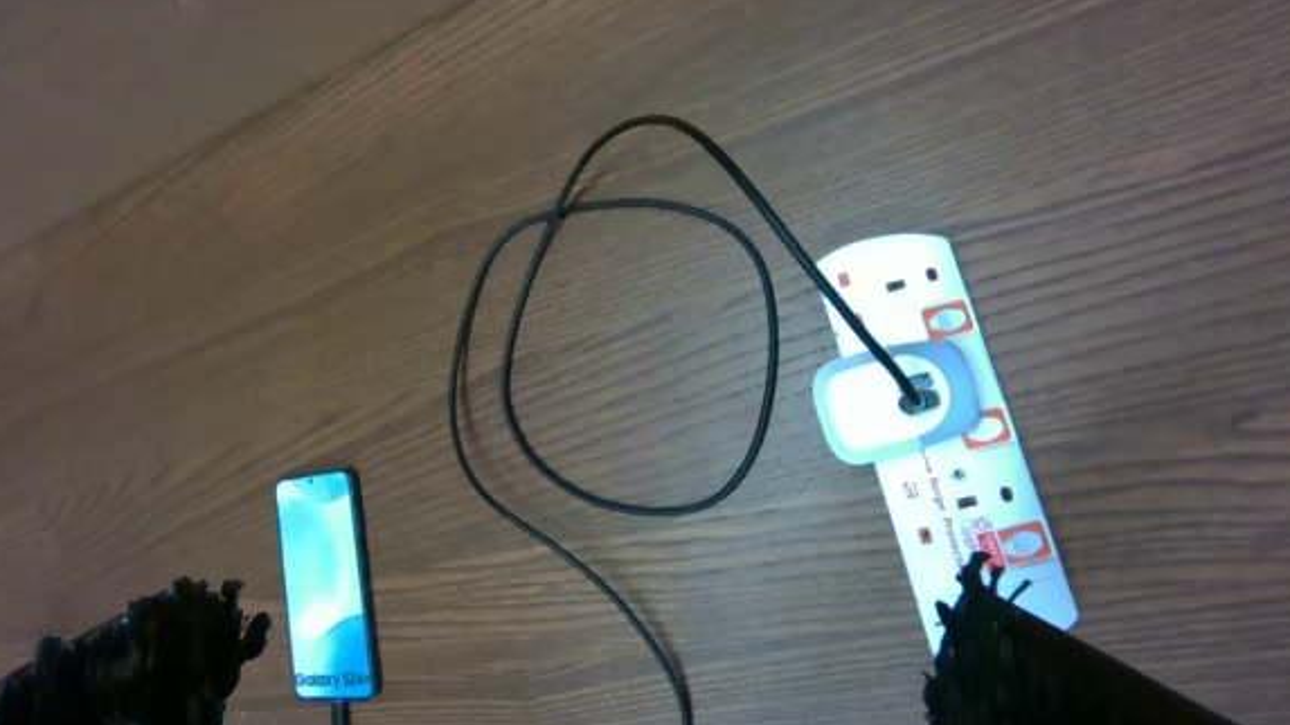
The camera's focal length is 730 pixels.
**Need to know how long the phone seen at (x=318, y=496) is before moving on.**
Roughly 6.2 in

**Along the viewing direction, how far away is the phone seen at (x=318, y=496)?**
Roughly 20.8 in

